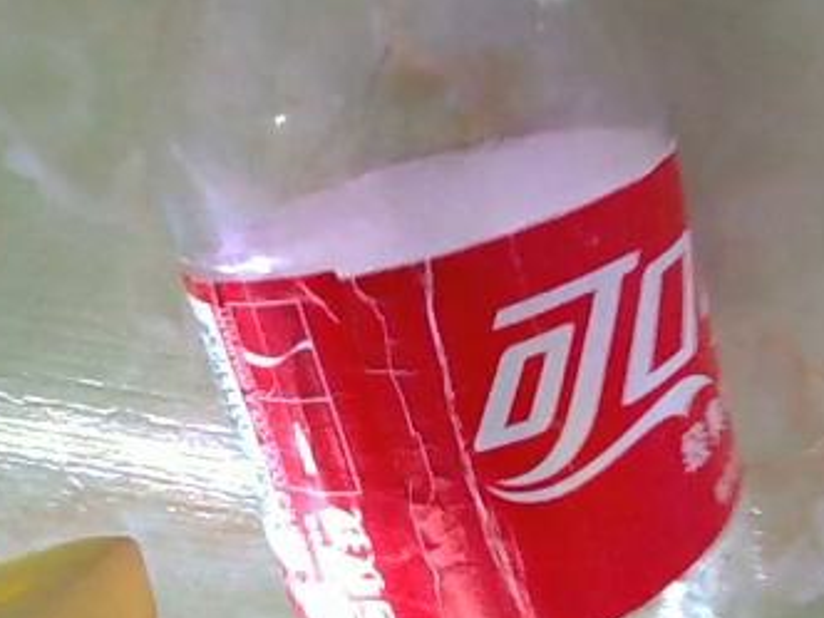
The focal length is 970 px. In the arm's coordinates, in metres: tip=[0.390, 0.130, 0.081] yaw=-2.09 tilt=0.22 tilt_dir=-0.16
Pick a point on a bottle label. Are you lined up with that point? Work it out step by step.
Bottle label: at (487, 435)
Going straight down, the gripper lands at: (578, 321)
Gap right in the picture: about -0.008 m
Gap up in the picture: about 0.004 m
Picture right, in the arm's axes = (cos(yaw), sin(yaw)) = (cos(-2.09), sin(-2.09)) = (-0.496, -0.868)
Picture up, in the arm's axes = (-sin(yaw), cos(yaw)) = (0.868, -0.496)
Move = gap right * picture right + gap up * picture up = -0.008 * (-0.496, -0.868) + 0.004 * (0.868, -0.496) = (0.007, 0.005) m
Goal = tip + move = (0.390, 0.130) + (0.007, 0.005) = (0.397, 0.135) m
Length of the move = sqrt(0.007^2 + 0.005^2) = 0.009 m
Lined up (within 0.02 m)? 0.009 < 0.02, so yes
